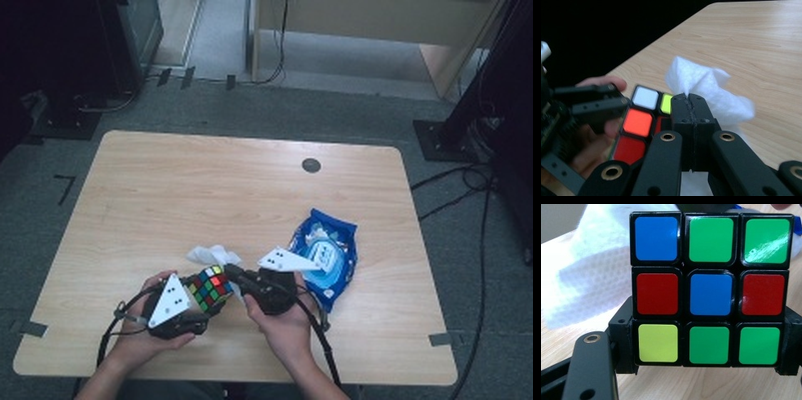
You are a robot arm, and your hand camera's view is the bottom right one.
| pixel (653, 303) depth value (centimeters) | 7.5 |
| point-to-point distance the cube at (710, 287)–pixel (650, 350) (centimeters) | 3.7 |
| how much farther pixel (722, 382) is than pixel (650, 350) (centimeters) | 5.6 |
